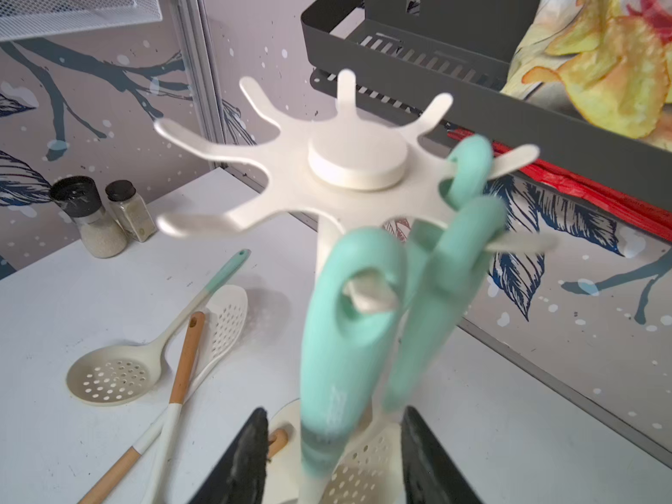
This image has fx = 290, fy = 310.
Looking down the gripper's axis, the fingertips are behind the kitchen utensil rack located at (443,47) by 0.31m.
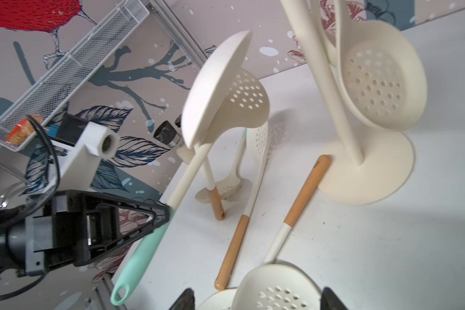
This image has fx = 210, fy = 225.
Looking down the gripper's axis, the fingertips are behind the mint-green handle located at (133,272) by 0.09m.
